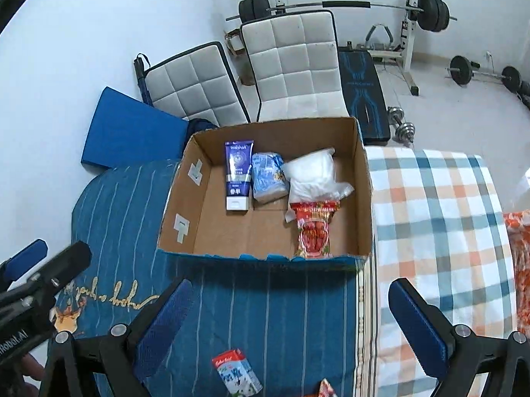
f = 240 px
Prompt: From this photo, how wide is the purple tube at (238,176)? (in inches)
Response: ~2.2 in

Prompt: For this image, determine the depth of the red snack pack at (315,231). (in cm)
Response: ~44.8 cm

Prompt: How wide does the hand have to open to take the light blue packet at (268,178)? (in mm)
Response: ~72 mm

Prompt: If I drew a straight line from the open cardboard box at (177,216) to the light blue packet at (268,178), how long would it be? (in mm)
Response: ~211 mm

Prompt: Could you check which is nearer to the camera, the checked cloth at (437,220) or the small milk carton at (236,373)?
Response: the small milk carton

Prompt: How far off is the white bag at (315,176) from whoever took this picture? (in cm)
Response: ~47.2 cm

